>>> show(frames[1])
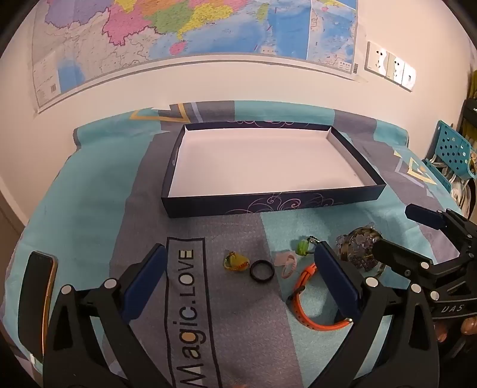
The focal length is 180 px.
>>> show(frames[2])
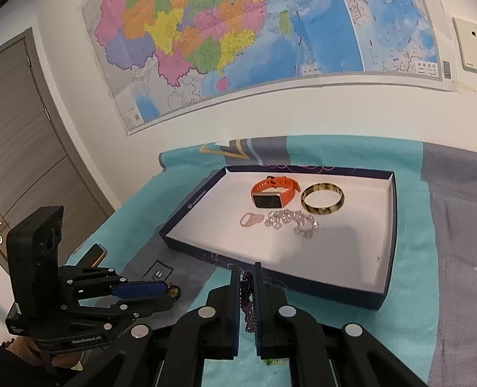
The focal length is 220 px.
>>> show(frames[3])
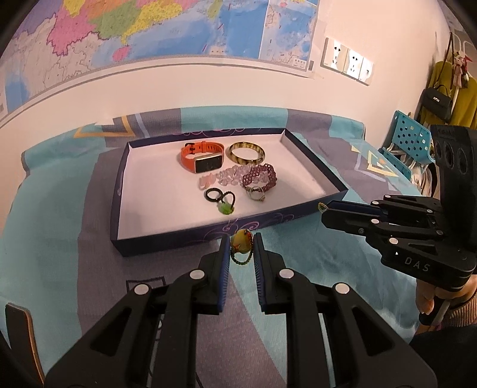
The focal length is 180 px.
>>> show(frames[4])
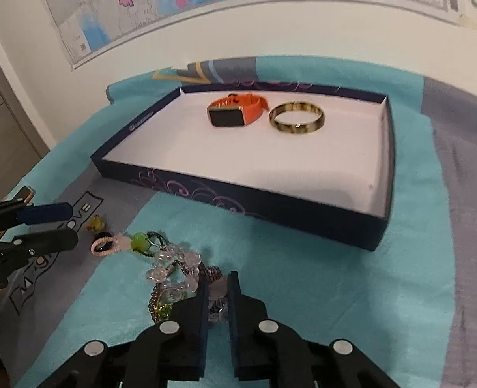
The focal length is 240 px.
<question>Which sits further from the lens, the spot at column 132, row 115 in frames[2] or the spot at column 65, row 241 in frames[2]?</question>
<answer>The spot at column 65, row 241 in frames[2].</answer>
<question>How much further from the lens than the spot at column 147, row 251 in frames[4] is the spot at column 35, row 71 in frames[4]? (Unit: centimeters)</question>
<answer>51.3 cm.</answer>
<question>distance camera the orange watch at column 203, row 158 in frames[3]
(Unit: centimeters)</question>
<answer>24.3 cm.</answer>
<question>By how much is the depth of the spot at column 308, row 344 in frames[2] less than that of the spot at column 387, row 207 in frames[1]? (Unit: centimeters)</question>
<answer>16.1 cm.</answer>
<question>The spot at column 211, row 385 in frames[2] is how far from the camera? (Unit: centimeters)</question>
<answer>13.0 cm.</answer>
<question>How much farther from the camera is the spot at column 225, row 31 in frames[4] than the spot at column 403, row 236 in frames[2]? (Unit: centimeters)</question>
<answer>15.6 cm.</answer>
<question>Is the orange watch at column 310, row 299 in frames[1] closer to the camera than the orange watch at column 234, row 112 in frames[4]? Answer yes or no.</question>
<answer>Yes.</answer>
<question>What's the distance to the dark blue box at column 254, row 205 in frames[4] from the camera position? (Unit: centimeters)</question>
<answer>16.1 cm.</answer>
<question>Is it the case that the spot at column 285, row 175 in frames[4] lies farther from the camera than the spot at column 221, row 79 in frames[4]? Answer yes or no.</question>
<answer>No.</answer>
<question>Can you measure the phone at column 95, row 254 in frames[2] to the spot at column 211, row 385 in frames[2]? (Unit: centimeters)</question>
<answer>36.4 cm.</answer>
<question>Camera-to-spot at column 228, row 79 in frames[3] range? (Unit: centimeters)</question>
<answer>32.7 cm.</answer>
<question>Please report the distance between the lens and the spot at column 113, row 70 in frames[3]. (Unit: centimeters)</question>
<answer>22.1 cm.</answer>
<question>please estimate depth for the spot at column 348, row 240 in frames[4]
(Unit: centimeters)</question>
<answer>13.7 cm.</answer>
